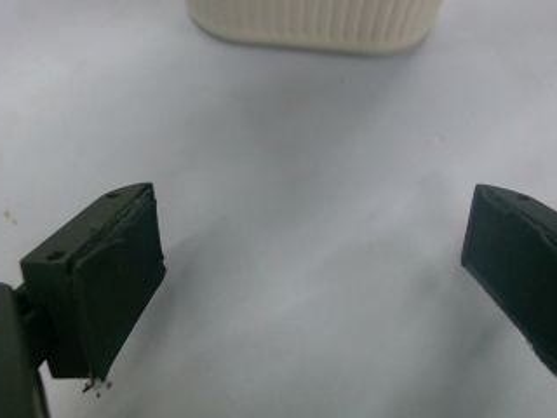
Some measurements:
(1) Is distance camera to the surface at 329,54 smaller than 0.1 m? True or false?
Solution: False.
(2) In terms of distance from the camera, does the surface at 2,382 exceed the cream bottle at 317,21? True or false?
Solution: False.
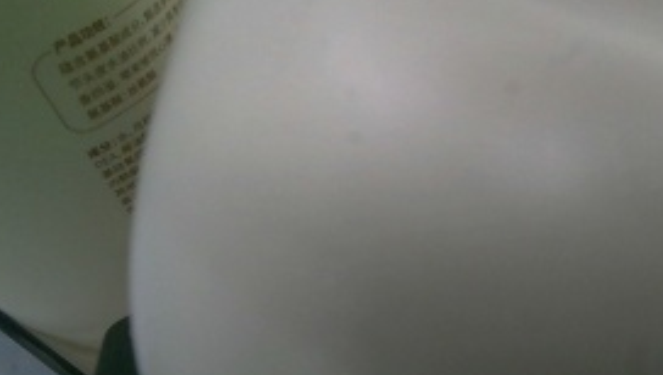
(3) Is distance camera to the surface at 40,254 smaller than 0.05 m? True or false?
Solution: False.
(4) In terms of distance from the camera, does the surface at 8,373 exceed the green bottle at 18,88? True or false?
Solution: True.
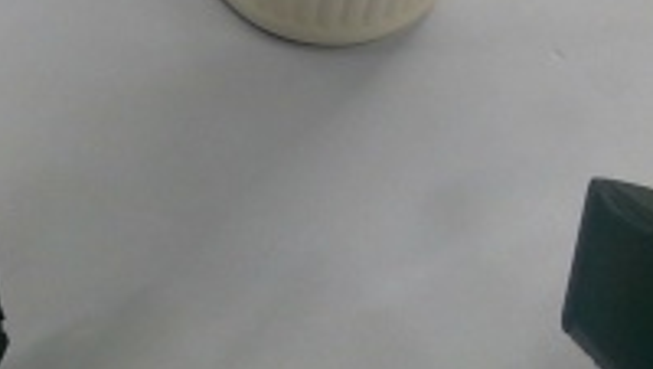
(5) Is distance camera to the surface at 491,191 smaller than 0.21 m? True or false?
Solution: True.
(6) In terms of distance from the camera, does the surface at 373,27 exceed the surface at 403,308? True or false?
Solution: True.
